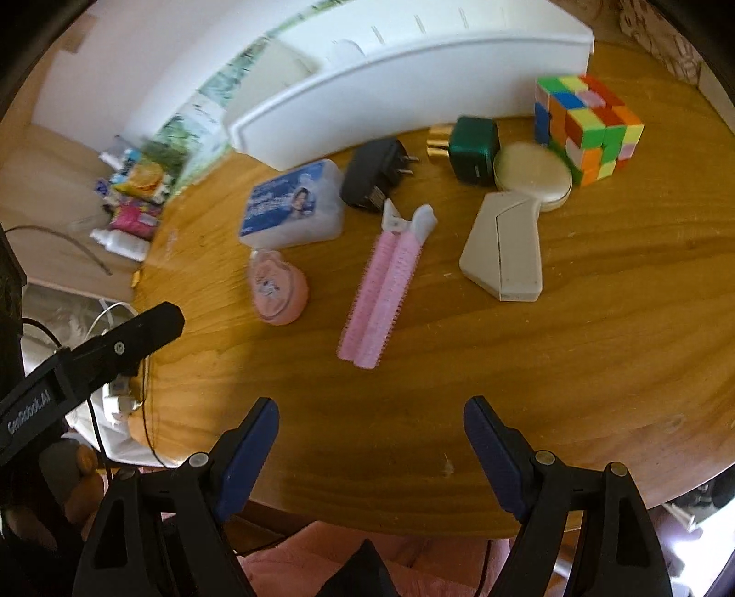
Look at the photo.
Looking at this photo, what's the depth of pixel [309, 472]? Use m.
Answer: roughly 0.18 m
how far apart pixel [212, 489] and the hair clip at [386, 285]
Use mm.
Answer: roughly 131 mm
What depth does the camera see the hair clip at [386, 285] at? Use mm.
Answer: roughly 158 mm
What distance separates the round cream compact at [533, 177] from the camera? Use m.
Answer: roughly 0.13 m
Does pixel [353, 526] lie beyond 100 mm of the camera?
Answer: yes
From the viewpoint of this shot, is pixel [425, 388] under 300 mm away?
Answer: yes
